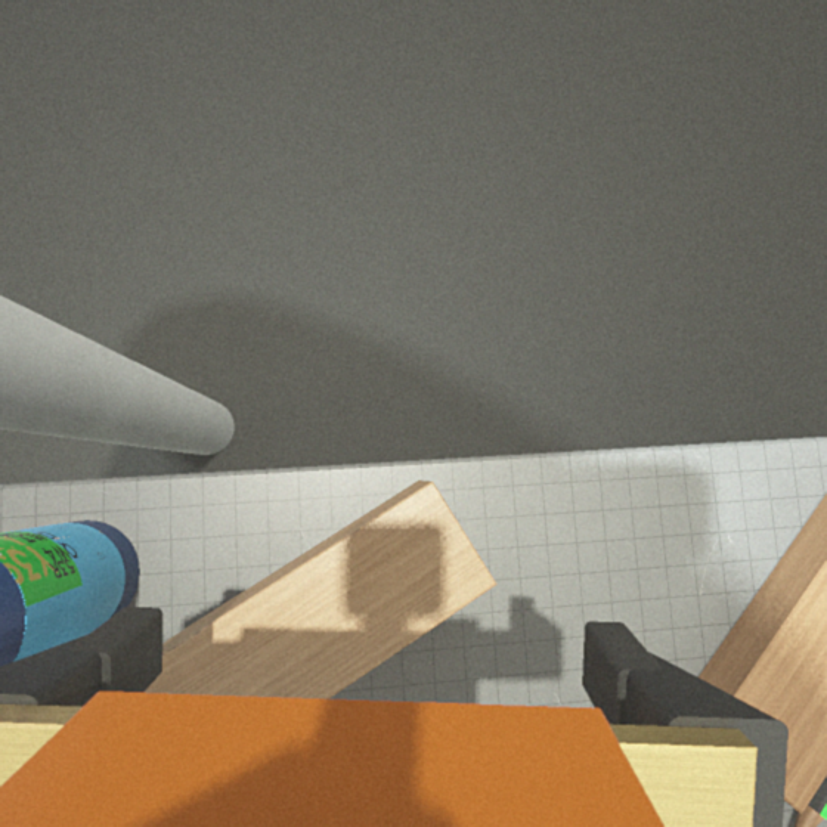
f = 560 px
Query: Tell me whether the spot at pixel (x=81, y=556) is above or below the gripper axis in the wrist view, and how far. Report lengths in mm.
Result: Up by 6 millimetres.
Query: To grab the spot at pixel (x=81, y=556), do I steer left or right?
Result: Left.
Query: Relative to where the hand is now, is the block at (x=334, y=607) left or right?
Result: Left.
